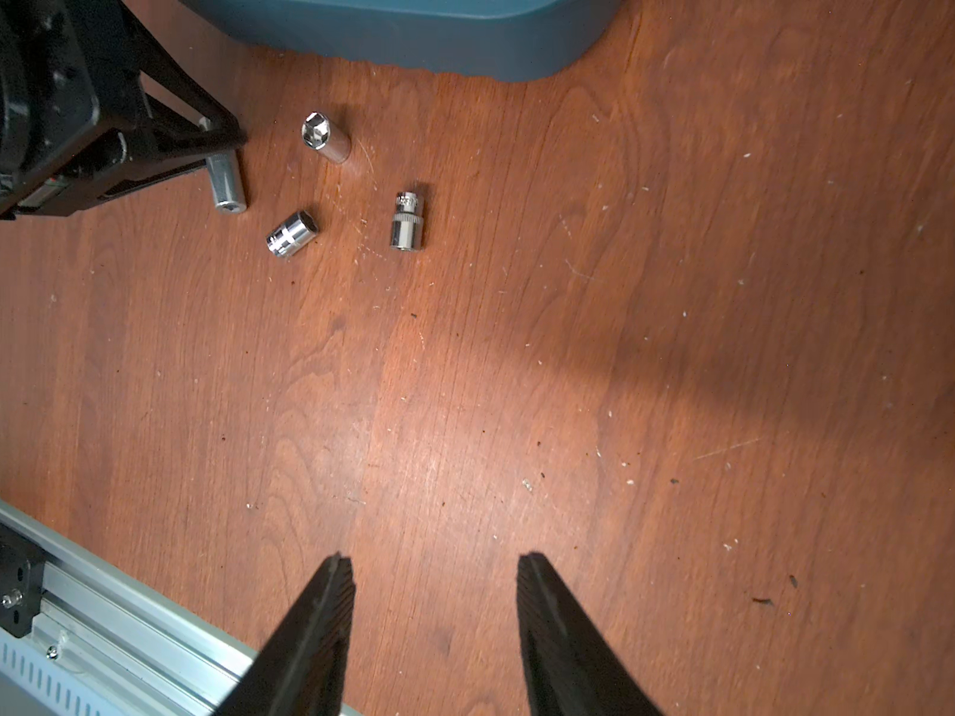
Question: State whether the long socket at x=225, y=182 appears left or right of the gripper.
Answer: Left

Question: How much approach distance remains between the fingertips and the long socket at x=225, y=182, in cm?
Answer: 17.9 cm

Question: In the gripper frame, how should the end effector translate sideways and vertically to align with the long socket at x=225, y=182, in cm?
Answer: Left by 12.4 cm, up by 6.7 cm

